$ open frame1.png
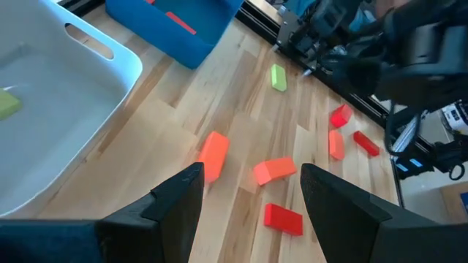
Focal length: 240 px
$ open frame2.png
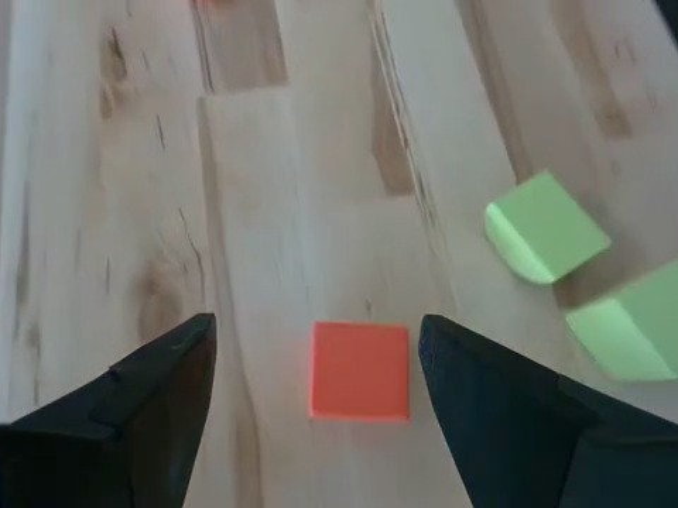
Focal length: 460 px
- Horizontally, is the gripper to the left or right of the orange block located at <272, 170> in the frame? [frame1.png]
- Left
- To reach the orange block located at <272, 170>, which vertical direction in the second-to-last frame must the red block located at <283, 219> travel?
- Up
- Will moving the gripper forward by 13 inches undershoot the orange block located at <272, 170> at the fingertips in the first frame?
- No
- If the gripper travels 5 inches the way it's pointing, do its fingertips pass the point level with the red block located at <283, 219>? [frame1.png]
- No
